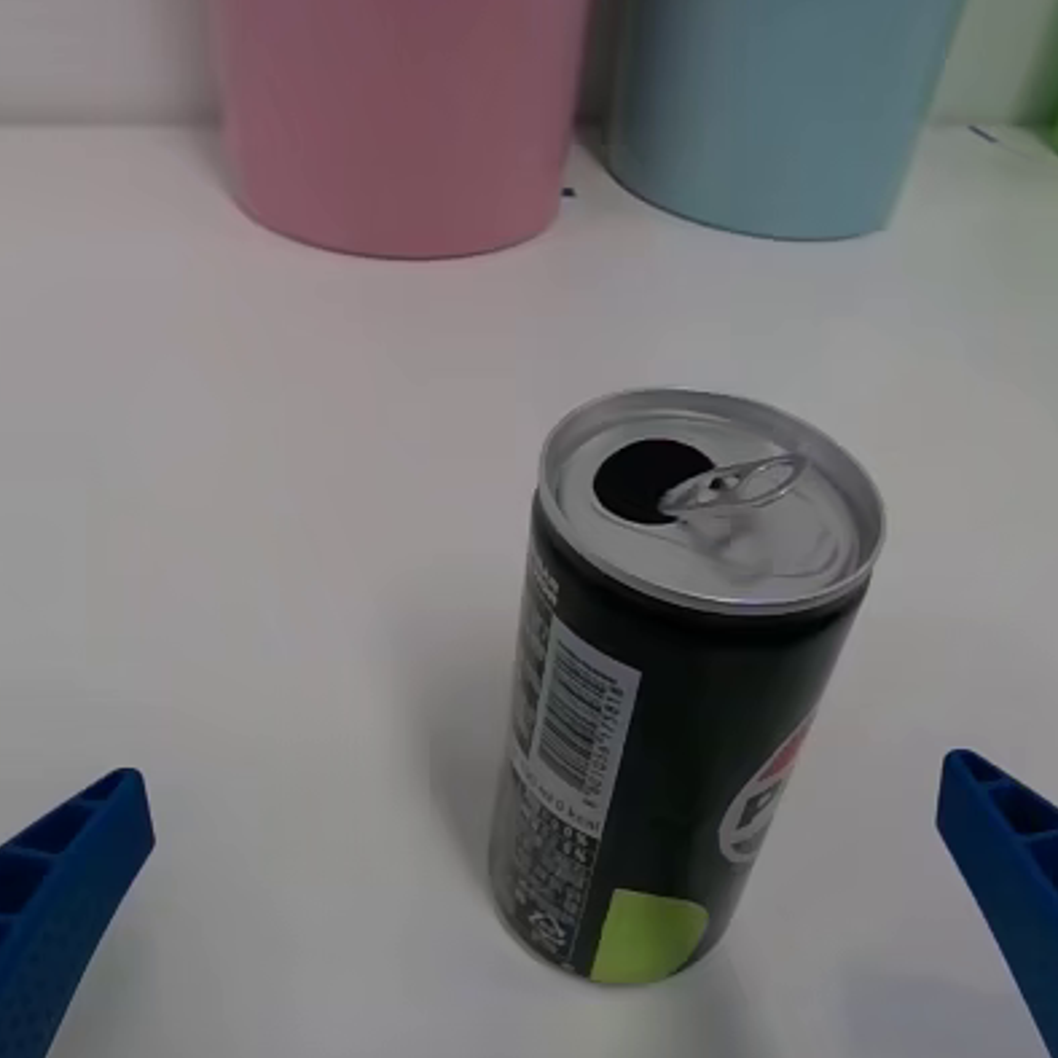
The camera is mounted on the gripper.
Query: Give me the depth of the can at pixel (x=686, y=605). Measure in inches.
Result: 5.5 in
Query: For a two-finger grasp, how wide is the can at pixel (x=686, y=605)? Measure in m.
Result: 0.047 m
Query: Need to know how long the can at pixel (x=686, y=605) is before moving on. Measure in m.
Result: 0.110 m
